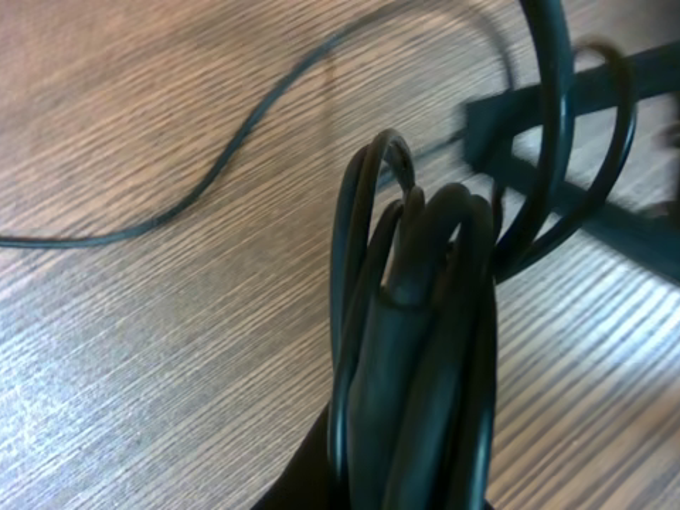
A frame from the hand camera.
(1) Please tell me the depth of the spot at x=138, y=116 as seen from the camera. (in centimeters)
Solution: 19.4 centimeters
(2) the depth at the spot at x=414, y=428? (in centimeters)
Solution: 6.1 centimeters
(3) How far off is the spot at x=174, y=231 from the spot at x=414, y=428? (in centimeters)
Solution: 15.8 centimeters
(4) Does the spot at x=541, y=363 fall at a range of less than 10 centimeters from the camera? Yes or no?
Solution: no
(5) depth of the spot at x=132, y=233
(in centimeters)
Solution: 19.2 centimeters
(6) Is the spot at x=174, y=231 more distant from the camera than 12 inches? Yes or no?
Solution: no
